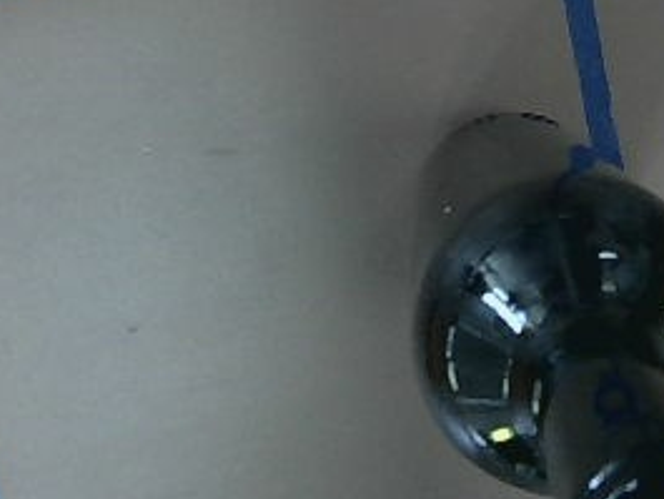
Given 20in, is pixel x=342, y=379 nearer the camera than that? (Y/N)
Y
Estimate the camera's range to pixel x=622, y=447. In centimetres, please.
17.2
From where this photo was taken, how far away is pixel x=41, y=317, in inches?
16.6
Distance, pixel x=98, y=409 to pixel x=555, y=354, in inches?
9.5
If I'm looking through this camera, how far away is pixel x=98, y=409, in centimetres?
42.8
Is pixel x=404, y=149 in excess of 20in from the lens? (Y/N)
N
